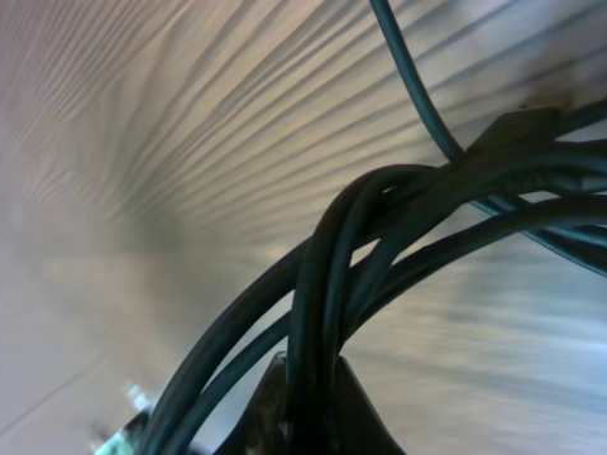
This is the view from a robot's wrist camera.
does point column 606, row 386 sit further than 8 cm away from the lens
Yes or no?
Yes
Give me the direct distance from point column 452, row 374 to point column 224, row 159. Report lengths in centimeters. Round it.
About 16 cm
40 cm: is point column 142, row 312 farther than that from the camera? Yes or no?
Yes
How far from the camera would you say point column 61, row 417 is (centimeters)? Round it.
About 80 cm
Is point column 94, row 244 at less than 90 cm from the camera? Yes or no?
Yes
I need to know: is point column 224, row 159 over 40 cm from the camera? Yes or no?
No
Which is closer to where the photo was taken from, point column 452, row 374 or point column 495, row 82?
Point column 495, row 82
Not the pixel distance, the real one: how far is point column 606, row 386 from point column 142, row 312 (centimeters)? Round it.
About 46 cm
